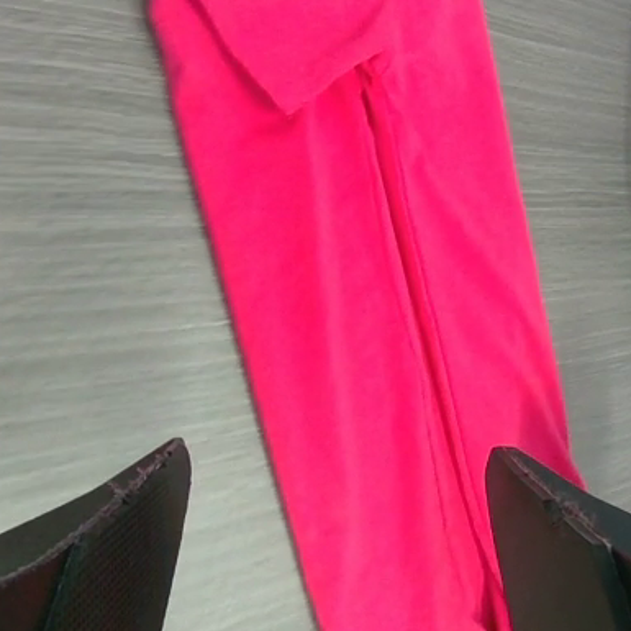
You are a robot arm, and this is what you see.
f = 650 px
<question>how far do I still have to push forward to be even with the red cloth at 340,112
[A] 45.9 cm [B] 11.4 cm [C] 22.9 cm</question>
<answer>[C]</answer>
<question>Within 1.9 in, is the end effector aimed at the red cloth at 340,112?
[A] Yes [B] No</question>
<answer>[A]</answer>
